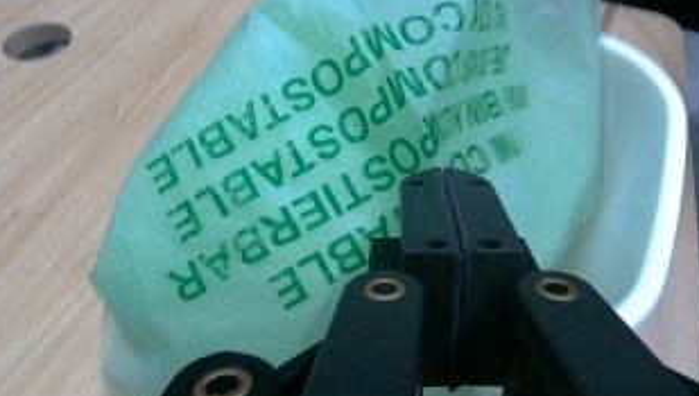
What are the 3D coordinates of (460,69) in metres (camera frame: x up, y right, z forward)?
(0.031, 0.027, 0.117)

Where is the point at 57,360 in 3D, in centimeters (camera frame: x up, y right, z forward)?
(-8.2, -14.7, 26.2)

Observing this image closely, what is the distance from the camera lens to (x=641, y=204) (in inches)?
5.28

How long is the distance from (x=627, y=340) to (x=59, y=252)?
315 mm

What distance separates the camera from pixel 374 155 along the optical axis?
114 mm

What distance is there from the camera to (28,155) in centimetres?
34.6

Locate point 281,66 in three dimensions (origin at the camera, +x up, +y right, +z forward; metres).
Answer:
(0.028, -0.014, 0.107)

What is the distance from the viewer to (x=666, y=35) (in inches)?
16.89

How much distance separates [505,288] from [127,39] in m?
0.425

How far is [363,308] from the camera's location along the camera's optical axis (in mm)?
68

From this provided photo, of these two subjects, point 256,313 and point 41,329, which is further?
point 41,329

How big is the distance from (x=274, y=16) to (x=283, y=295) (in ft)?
0.201

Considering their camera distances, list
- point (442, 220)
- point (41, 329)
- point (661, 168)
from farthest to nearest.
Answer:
point (41, 329), point (661, 168), point (442, 220)

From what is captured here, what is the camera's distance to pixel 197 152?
0.112 meters

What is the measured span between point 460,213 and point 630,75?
112 millimetres

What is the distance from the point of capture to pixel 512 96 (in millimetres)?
127

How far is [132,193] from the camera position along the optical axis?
11.6 cm

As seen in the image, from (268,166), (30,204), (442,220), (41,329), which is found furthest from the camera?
(30,204)

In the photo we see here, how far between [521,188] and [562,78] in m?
0.032

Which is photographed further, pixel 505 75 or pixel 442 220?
pixel 505 75

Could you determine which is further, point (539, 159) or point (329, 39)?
point (539, 159)

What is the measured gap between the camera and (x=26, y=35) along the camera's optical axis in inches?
16.74

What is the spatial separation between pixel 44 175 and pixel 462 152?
0.308 metres
